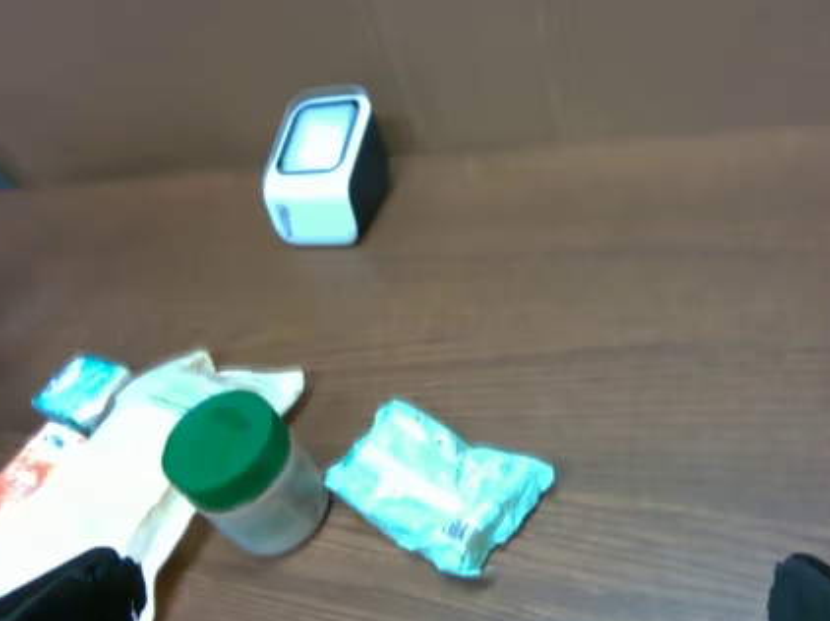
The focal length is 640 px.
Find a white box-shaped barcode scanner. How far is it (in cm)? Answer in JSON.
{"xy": [325, 175], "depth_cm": 55.2}
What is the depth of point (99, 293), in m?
0.638
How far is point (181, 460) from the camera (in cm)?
34.0
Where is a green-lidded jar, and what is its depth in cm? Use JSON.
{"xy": [238, 464], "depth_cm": 32.9}
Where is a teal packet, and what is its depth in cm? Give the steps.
Pixel: (447, 492)
Opposite edges: (373, 428), (513, 533)
Size in pixels = sqrt((513 - 373)^2 + (533 - 428)^2) = 175 px
Real size: about 10.5 cm
Depth = focal length * real size / size in pixels = 640 * 10.5 / 175 = 38.4 cm
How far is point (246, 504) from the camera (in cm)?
33.8
